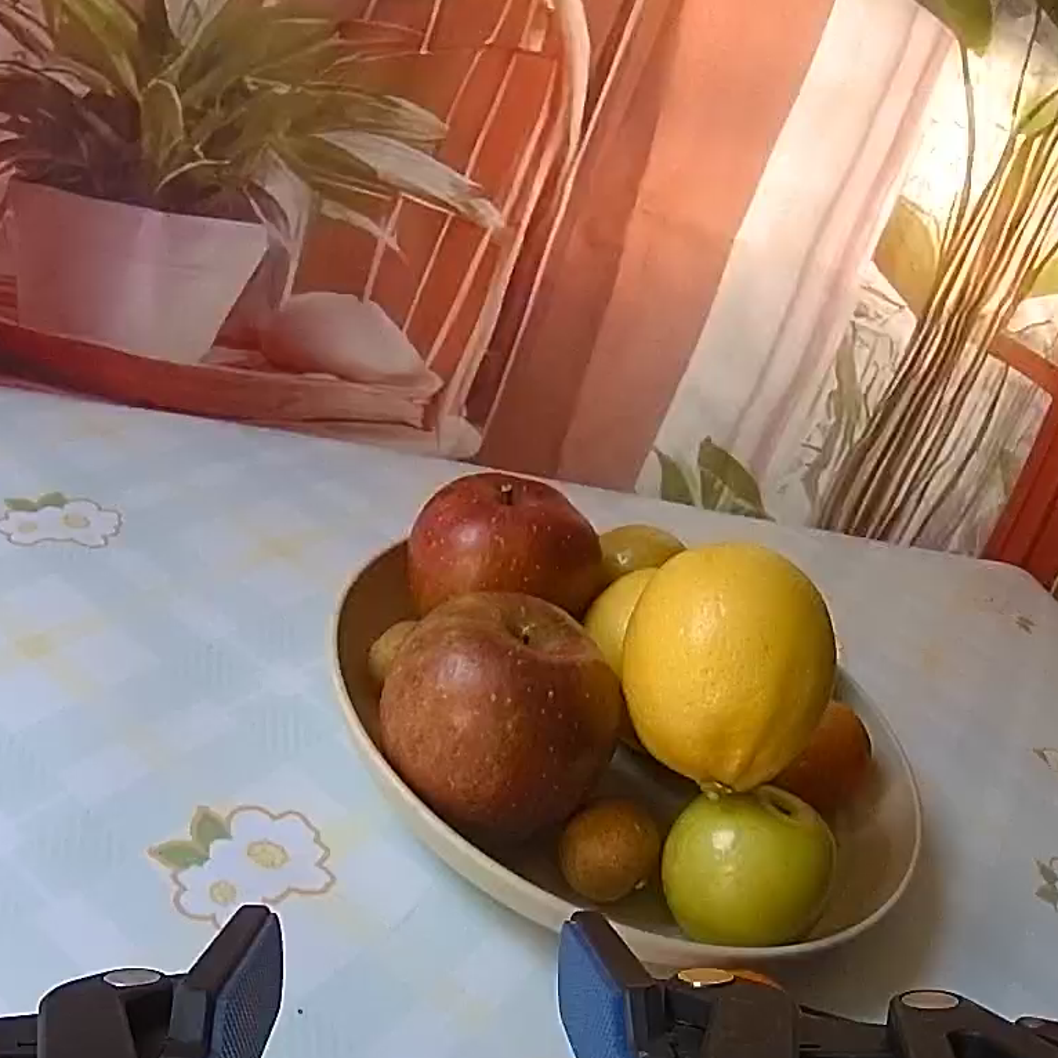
Between the large lemon located at (729,634) and the beige fruit plate located at (876,828), the one closer to the camera is the large lemon.
The span of the large lemon located at (729,634) from edge to edge is 54 mm.
The real width of the small brownish fruit located at (608,847) is roughly 28 mm.
